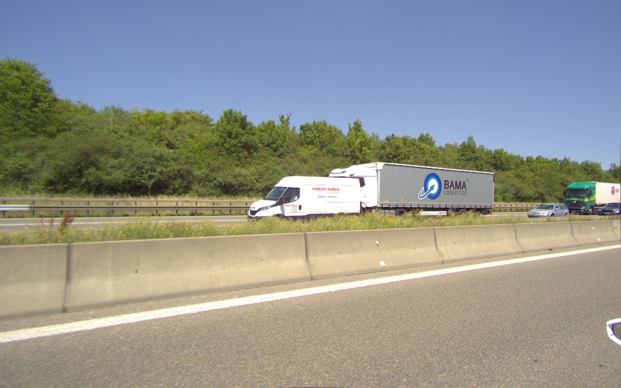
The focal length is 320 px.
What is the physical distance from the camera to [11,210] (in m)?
21.0

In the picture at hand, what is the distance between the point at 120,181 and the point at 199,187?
22.7ft

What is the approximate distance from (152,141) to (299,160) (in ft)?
61.9

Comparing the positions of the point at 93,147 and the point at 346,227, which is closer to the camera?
the point at 346,227

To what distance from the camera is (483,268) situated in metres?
6.69

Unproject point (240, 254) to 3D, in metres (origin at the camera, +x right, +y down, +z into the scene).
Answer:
(-1.20, 0.92, 5.24)

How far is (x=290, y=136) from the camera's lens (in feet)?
170

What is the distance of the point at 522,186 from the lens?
64.0 meters

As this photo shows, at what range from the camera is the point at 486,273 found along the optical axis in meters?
6.12

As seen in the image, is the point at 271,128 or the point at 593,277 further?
the point at 271,128

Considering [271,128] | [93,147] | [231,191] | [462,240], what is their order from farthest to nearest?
[271,128] > [231,191] > [93,147] > [462,240]

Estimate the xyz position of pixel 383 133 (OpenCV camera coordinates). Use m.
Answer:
(12.72, -10.79, 57.13)

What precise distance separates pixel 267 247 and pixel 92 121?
1461 inches

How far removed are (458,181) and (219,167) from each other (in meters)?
24.7

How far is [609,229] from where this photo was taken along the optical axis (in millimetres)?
12855

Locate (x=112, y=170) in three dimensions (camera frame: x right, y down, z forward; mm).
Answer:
(-18364, -2284, 29187)

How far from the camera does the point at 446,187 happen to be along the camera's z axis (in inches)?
1031

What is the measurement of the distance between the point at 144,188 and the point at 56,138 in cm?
935

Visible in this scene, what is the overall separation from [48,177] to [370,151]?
45.0m

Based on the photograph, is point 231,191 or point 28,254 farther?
point 231,191

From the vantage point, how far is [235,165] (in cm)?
3761

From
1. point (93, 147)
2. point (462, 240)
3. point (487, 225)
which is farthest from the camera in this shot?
point (93, 147)

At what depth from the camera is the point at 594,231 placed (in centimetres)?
1214
